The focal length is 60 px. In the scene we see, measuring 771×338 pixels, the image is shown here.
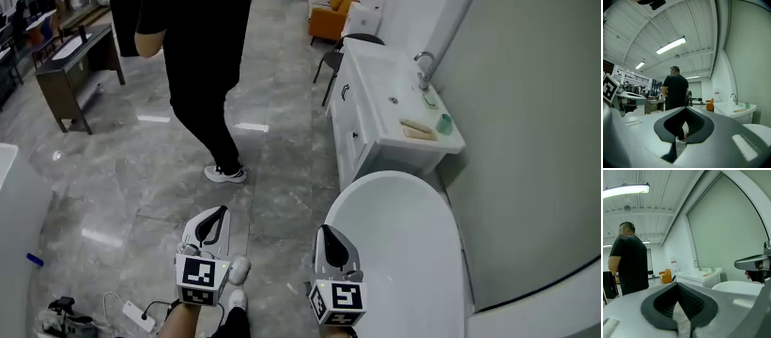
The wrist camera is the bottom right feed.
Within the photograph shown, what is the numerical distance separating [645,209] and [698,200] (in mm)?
1516

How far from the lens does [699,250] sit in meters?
1.64

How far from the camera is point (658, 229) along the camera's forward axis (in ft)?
9.04

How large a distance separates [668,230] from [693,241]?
1.59m

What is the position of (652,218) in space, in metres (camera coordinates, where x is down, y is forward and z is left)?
(-1.350, 1.930, 1.253)

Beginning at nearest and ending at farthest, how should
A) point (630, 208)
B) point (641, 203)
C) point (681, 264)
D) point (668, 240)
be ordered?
point (630, 208) → point (641, 203) → point (681, 264) → point (668, 240)

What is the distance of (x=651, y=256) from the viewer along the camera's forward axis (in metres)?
4.06

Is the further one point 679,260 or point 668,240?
point 668,240

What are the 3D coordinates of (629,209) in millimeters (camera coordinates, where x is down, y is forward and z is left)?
(-1051, 920, 1300)

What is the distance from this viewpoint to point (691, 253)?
5.611 feet

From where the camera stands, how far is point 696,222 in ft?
5.19

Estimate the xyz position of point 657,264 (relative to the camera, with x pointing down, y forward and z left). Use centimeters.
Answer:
(78.5, 417.5, 205.7)

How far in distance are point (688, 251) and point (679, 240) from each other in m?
0.65

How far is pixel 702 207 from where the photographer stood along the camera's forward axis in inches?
51.23

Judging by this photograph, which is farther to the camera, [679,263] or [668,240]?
[668,240]

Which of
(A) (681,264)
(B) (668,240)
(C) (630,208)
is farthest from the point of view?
(B) (668,240)

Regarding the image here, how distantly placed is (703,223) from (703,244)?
507mm

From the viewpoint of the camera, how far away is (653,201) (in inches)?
50.91

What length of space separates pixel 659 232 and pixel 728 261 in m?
3.27

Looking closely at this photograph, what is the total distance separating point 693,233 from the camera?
1.73 meters

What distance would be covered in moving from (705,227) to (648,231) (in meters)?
2.70

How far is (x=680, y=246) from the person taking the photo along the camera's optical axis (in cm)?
214.8

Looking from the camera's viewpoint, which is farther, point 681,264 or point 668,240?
point 668,240
